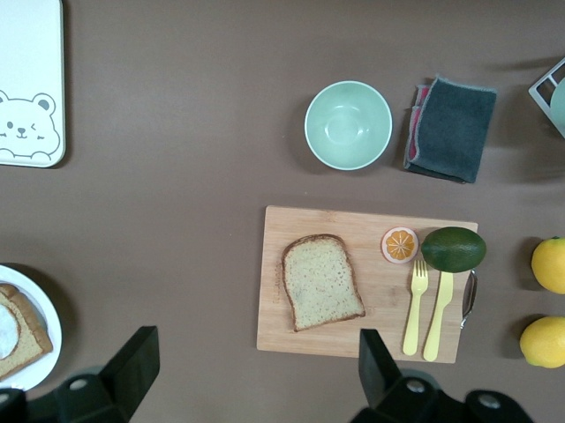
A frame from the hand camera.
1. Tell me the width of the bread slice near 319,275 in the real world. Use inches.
About 4.3 in.
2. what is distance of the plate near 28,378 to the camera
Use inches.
About 21.9 in.
